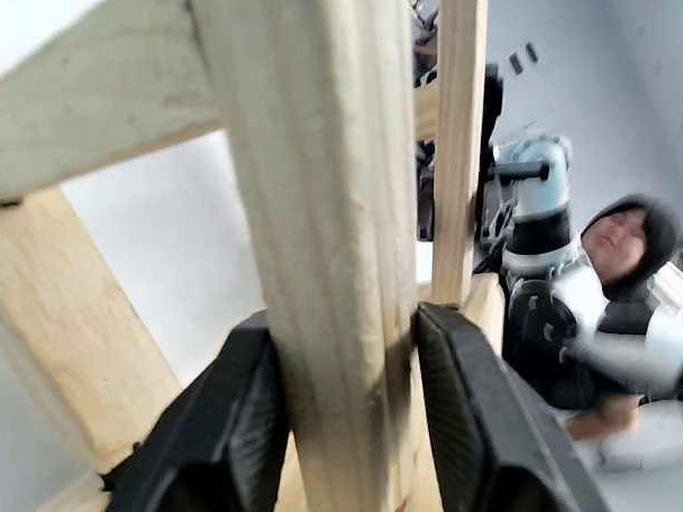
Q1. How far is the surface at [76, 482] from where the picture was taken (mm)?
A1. 131

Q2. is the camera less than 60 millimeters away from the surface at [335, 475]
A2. no

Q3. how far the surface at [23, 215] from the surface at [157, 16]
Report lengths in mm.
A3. 101

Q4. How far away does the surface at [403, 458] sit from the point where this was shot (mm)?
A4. 87

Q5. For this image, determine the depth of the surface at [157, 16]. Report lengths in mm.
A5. 66

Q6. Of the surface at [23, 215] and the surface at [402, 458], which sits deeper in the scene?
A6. surface at [23, 215]

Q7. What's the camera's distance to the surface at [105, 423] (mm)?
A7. 134

